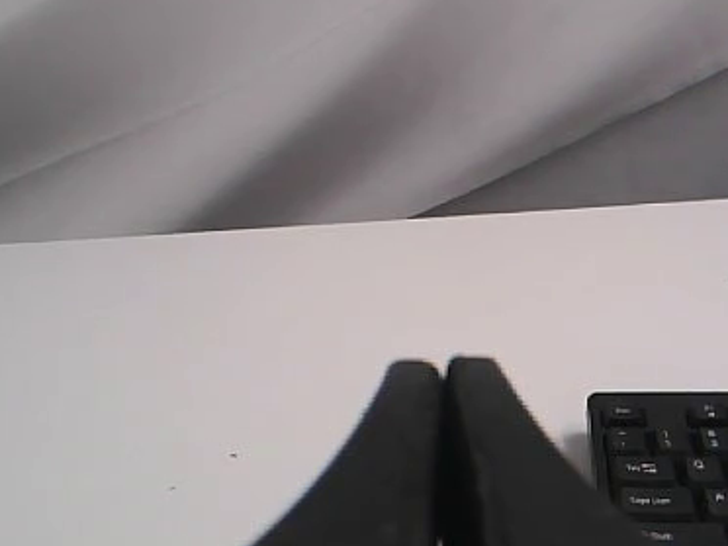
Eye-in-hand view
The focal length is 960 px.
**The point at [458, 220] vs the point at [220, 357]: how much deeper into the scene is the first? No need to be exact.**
Roughly 11 centimetres.

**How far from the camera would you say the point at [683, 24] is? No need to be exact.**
Around 73 centimetres.

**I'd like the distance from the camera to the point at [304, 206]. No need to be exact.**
That's 81 centimetres.

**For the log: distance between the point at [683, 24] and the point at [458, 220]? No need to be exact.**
About 26 centimetres.

